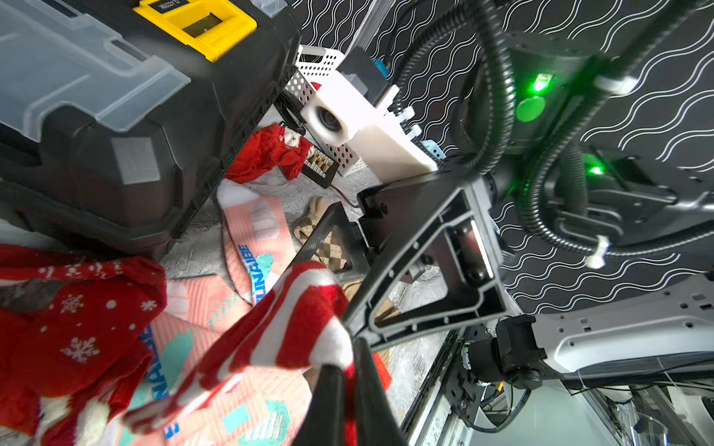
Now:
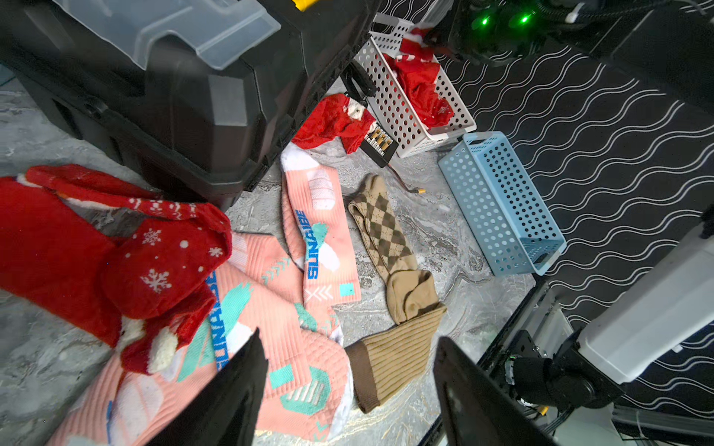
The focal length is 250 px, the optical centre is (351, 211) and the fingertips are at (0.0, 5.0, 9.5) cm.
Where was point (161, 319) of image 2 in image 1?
[87, 391]
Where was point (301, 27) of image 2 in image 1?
[212, 77]
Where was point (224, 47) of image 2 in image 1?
[127, 108]
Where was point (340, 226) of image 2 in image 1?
[287, 252]
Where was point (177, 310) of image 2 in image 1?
[107, 376]
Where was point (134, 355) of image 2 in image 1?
[57, 437]
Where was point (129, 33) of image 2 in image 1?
[17, 109]
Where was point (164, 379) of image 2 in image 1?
out of view
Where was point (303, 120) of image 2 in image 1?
[232, 158]
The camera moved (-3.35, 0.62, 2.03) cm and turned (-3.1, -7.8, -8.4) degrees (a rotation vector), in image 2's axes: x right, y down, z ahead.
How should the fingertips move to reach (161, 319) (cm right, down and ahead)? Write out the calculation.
Match in image 1: (87, 391)
Lens distortion: small, but non-square pixels can throw off triangulation
Depth ≈ 20.1 cm
Right of the camera ≈ -15.4 cm
Down from the camera ≈ 8.2 cm
Offset = (right, down, depth) − fingertips = (-15.4, 8.2, 20.1) − (0.0, 5.0, 9.5) = (-15.4, 3.2, 10.6) cm
Would the fingertips close on that exact spot? no
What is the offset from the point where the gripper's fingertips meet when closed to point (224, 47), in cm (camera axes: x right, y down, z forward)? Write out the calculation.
Match in image 1: (127, 108)
Lens distortion: small
With the camera's turn undone = (127, 108) rotated by (3.1, 7.8, 8.4) degrees = (194, 76)
Disparity in x = 194 − 224 = -30 px
Pixels from centre = 194 − 351 = -157 px
Depth = (focal length × move right − pixels from centre × move ahead) ÷ disparity = (250 × (-3.35) − (-157) × 2.03) ÷ (-30) = (-837.5 − (-318.71)) ÷ (-30) = -518.79 ÷ (-30) = 17.3 cm
Right of the camera ≈ -8.9 cm
Down from the camera ≈ -10.7 cm
Offset = (right, down, depth) − fingertips = (-8.9, -10.7, 17.3) − (0.0, 5.0, 9.5) = (-8.9, -15.7, 7.8) cm
Would the fingertips close on that exact spot? no
